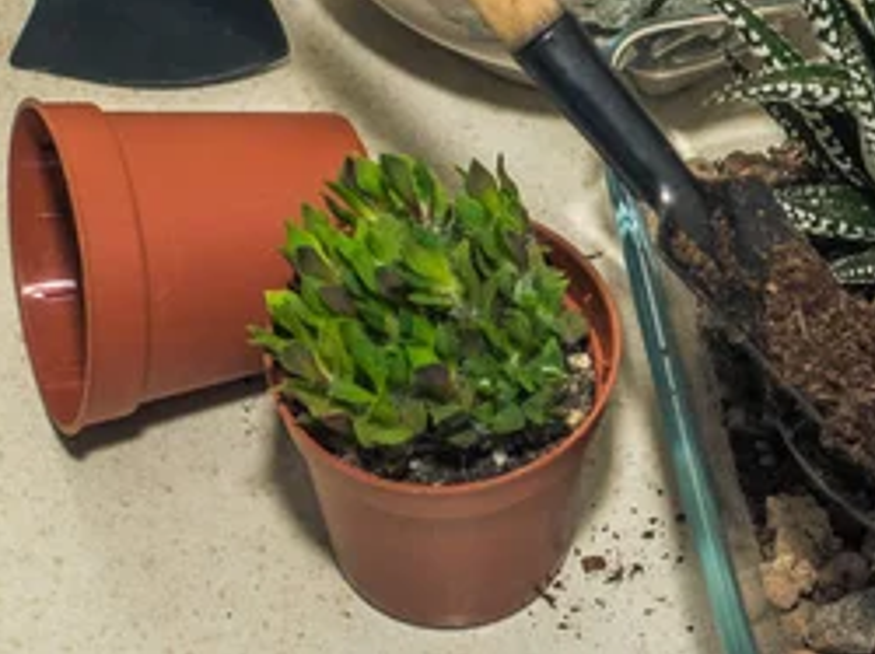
Check whether the small plastic pot with plant located at [442, 386] measures more than 3 cm from side to side. Yep
Check whether the terracotta pot located at [470, 519] measures more than 13 cm from side to side. Nope
Tell me the distance from the viewpoint to the terracotta pot located at [470, 519]. Round it. Close to 60 cm.
